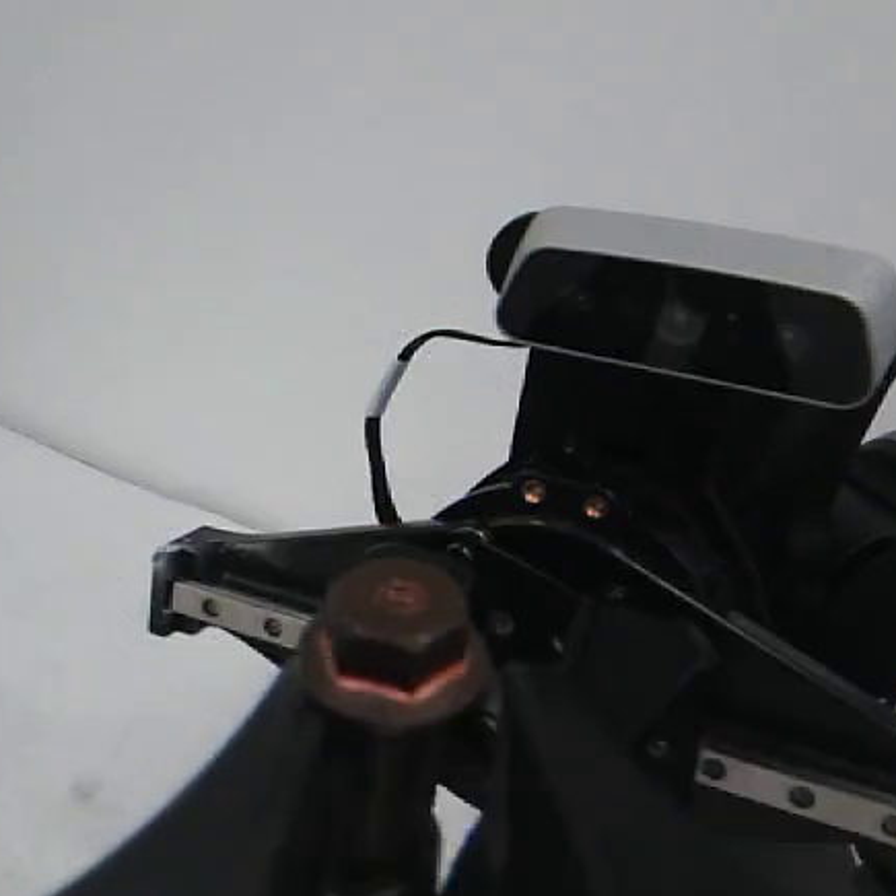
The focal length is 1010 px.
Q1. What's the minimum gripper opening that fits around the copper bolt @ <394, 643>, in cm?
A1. About 1.8 cm.

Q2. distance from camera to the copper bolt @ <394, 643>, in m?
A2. About 0.102 m.

